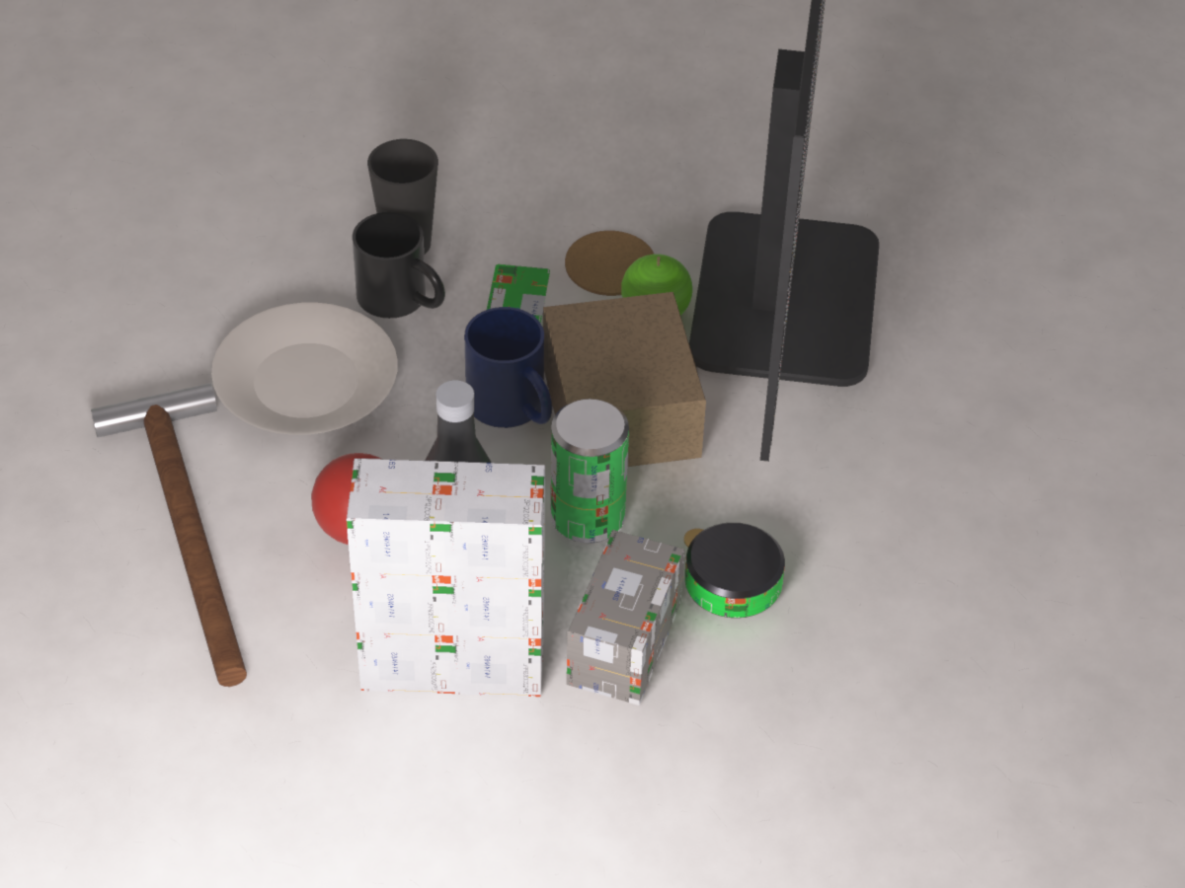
What depth would a depth sensor at the camera report for the box at x=629, y=371?
A. 121 centimeters B. 218 centimeters C. 67 centimeters
-> B
What depth would a depth sensor at the camera report for the cup at x=405, y=181?
A. 421 centimeters B. 238 centimeters
-> B
What depth would a depth sensor at the camera report for the plate at x=304, y=368?
A. 228 centimeters B. 129 centimeters C. 73 centimeters D. 404 centimeters
-> A
What depth would a depth sensor at the camera report for pixel x=659, y=452?
A. 100 centimeters B. 484 centimeters C. 220 centimeters
-> C
